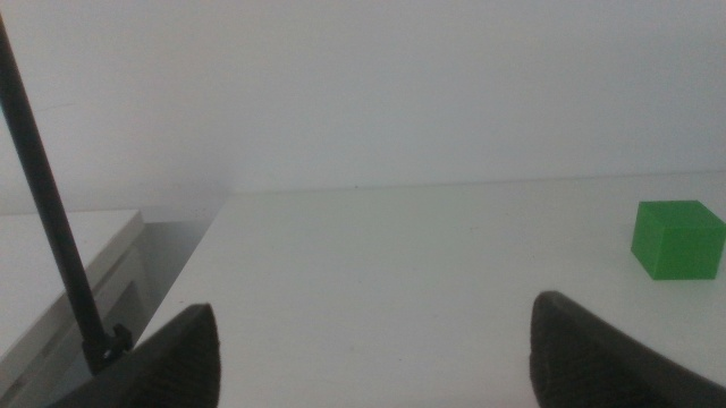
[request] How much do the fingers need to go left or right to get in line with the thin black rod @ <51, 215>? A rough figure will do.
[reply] left by 0.25 meters
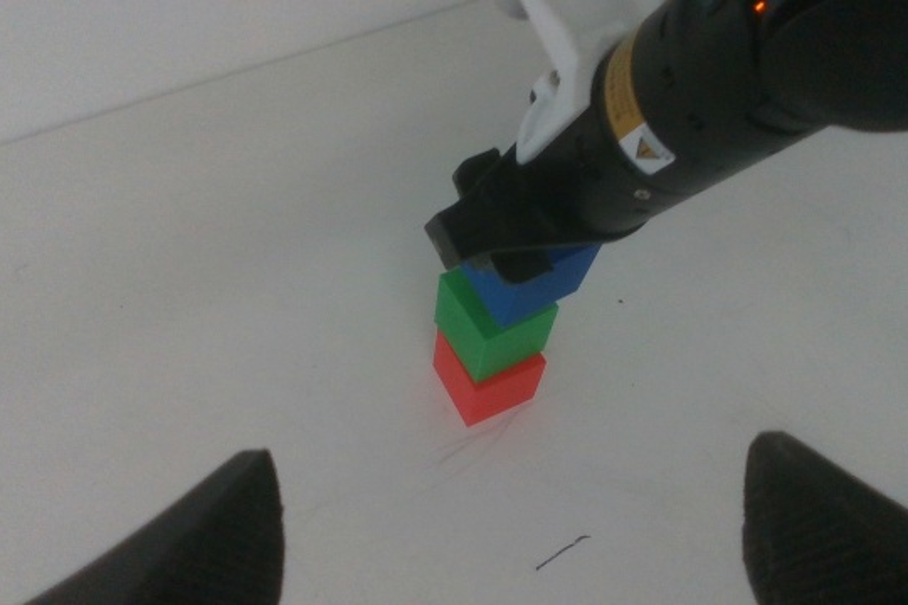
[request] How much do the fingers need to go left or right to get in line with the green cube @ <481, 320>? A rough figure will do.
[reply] left by 0.01 meters
